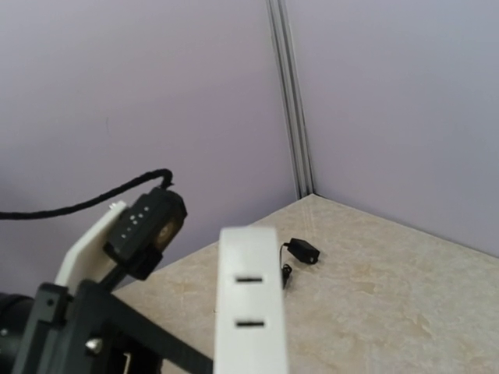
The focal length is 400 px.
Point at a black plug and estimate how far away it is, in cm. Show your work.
Pixel: (300, 248)
Endpoints: (296, 258), (308, 243)
Size in the image = √((308 − 296)² + (258 − 243)²) = 19 px
Physical size ≈ 3.5 cm
Distance = focal length × physical size / size in the image = 400 × 3.5 / 19 = 73.7 cm
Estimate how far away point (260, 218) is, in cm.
94.7
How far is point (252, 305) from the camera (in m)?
0.094
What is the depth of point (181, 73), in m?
0.752
